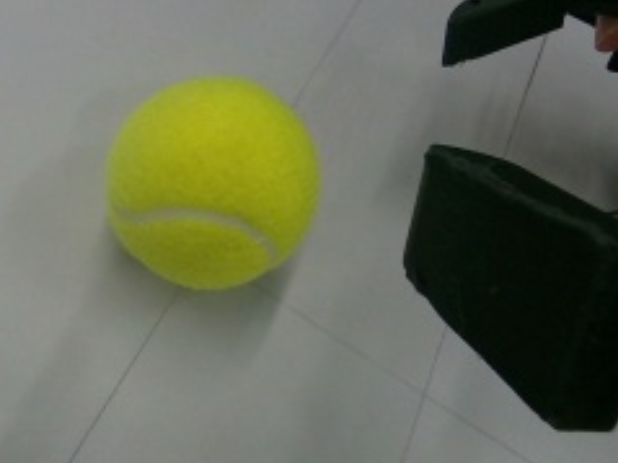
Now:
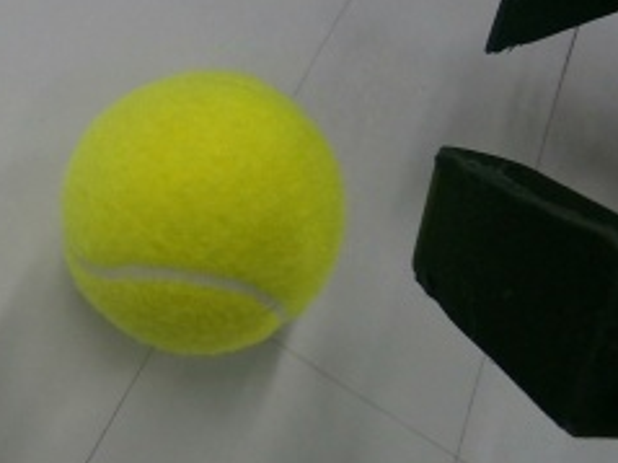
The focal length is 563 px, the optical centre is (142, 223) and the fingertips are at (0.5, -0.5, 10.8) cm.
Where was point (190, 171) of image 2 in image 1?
[201, 139]
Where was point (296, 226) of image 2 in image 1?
[278, 180]
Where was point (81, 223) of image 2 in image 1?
[122, 182]
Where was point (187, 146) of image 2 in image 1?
[199, 122]
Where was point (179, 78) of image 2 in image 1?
[195, 79]
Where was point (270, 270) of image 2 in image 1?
[259, 210]
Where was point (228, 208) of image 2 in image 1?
[229, 164]
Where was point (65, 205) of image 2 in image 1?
[109, 173]
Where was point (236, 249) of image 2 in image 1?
[235, 194]
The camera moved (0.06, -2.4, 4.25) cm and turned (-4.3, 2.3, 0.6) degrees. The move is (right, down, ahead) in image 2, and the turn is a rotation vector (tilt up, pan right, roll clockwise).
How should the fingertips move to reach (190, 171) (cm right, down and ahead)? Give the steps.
Match in image 1: (201, 139)
Lens distortion: small
Corrected for the turn = (201, 139) rotated by (4.3, -2.3, -0.6) degrees = (178, 95)
Parallax in y = 95 - 171 = -76 px
Pixels from centre = 95 - 223 = -128 px
Depth = (focal length * move down - pixels from centre * move ahead) / parallax = (563 * (-2.4) - (-128) * 4.25) / (-76) = (-1351.2 - (-544)) / (-76) = -807.2 / (-76) = 10.6 cm
Right of the camera = (x - centre x) * depth / focal length = (190 - 142) * 10.6 / 563 = 0.9 cm
Down from the camera = (y - centre y) * depth / focal length = (171 - 223) * 10.6 / 563 = -1.0 cm
Offset = (right, down, depth) - fingertips = (0.9, -1.0, 10.6) - (0.5, -0.5, 10.8) = (0.4, -0.5, -0.2) cm
Would the fingertips close on that exact spot? yes
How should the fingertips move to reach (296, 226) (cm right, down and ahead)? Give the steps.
Match in image 1: (278, 180)
Lens distortion: small
Corrected for the turn = (278, 180) rotated by (4.3, -2.3, -0.6) degrees = (255, 136)
Parallax in y = 136 - 226 = -90 px
Pixels from centre = 136 - 223 = -87 px
Depth = (focal length * move down - pixels from centre * move ahead) / parallax = (563 * (-2.4) - (-87) * 4.25) / (-90) = (-1351.2 - (-369.75)) / (-90) = -981.45 / (-90) = 10.9 cm
Right of the camera = (x - centre x) * depth / focal length = (296 - 142) * 10.9 / 563 = 3.0 cm
Down from the camera = (y - centre y) * depth / focal length = (226 - 223) * 10.9 / 563 = 0.1 cm
Offset = (right, down, depth) - fingertips = (3.0, 0.1, 10.9) - (0.5, -0.5, 10.8) = (2.5, 0.6, 0.1) cm
Would the fingertips close on that exact spot? maybe
